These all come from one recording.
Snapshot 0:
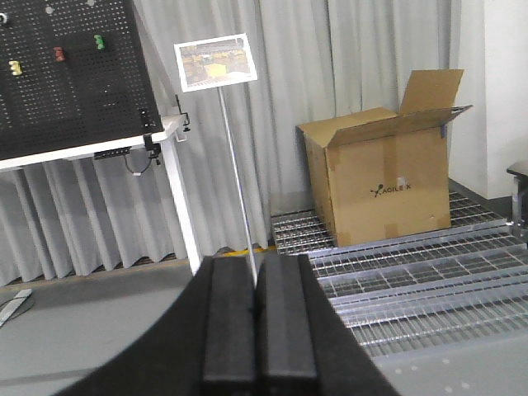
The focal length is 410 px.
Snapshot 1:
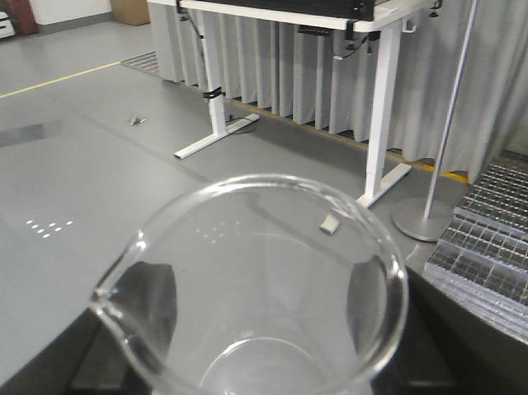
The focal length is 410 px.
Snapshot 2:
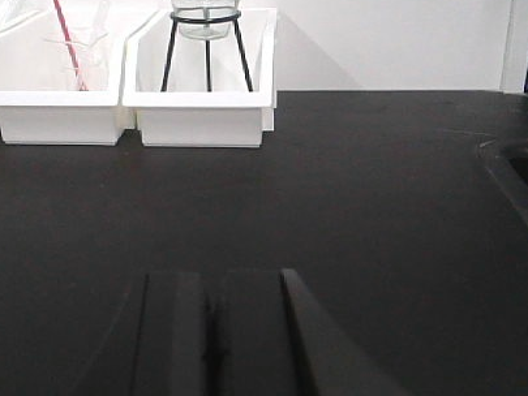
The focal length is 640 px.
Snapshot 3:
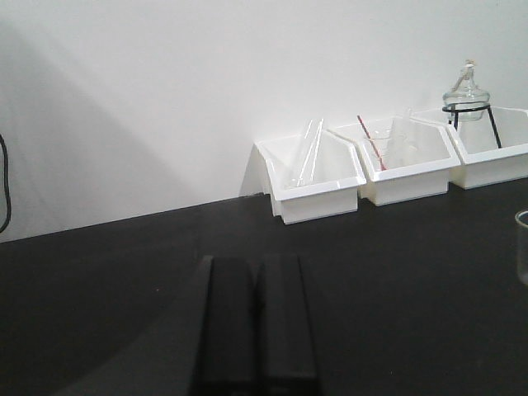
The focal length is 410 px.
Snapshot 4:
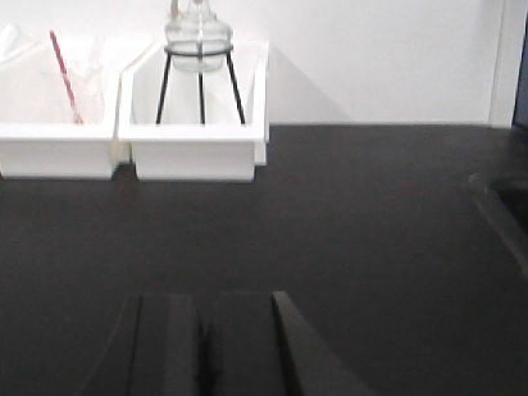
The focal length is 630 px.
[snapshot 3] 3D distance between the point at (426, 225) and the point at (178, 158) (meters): 0.5
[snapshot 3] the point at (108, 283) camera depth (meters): 0.6
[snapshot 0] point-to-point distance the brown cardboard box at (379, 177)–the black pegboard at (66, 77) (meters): 1.2
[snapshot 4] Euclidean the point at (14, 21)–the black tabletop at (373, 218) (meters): 0.6
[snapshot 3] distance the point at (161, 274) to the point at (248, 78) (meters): 0.4
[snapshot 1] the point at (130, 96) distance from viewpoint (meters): 3.2
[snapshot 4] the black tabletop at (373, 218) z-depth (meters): 0.6
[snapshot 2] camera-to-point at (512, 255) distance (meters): 0.5
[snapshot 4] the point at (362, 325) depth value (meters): 0.5
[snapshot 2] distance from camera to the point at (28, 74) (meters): 0.7
